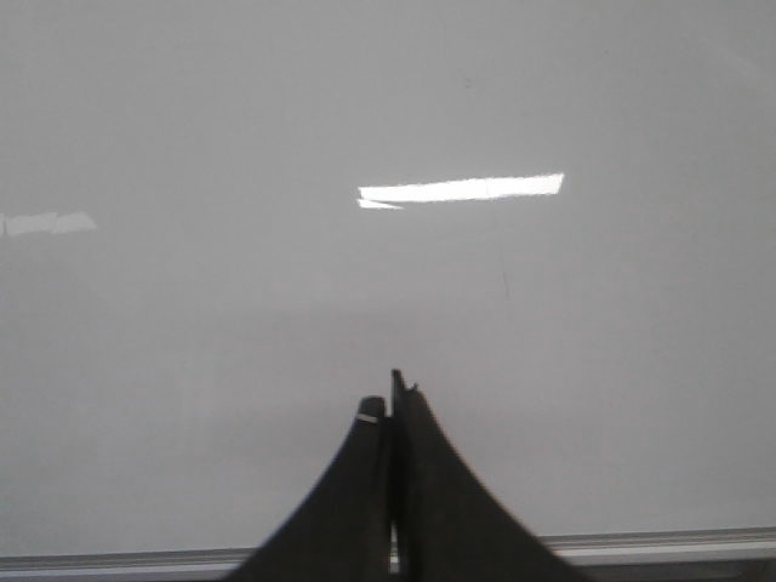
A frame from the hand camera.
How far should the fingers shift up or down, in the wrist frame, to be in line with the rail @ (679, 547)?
21.8 centimetres down
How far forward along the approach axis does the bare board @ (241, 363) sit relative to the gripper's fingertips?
22.4 centimetres
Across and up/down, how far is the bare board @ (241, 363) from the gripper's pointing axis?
9.1 centimetres to the left and 10.6 centimetres down
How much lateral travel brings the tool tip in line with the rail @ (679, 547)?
17.9 centimetres to the right
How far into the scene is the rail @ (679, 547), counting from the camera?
37.4 centimetres
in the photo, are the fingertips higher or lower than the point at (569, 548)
higher
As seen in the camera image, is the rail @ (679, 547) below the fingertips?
yes
